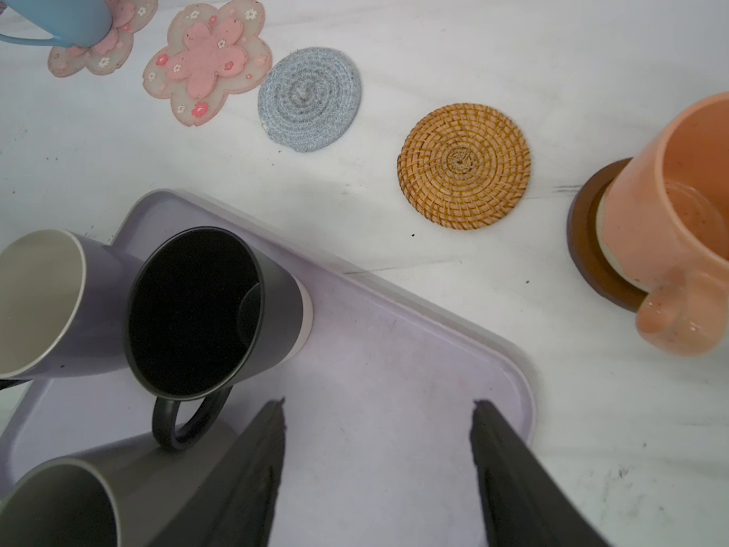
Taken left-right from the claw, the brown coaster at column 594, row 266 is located 15.3 cm right.
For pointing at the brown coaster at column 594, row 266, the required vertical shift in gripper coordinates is down.
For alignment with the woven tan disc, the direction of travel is right.
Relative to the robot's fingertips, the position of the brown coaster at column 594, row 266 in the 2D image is higher.
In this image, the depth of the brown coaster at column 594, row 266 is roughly 25.2 cm.
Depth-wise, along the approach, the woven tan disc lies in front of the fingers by 23.0 cm.
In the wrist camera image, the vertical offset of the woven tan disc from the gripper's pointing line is 0.3 cm up.
